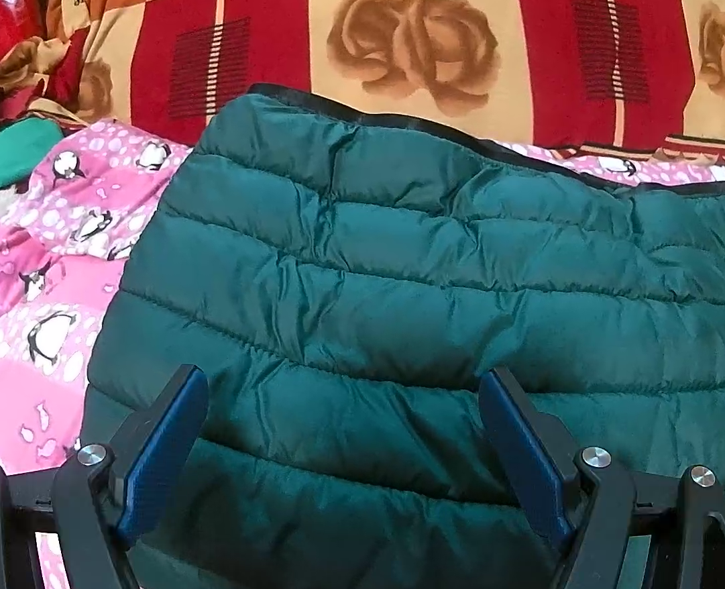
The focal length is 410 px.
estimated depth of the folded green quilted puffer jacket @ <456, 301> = 14.8cm.
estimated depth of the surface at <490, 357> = 13.5cm.
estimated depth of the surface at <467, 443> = 11.9cm.
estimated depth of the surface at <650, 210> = 18.2cm.
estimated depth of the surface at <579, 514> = 6.6cm.
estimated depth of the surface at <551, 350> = 13.1cm.
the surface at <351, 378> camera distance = 13.7cm.
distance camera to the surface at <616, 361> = 12.4cm.
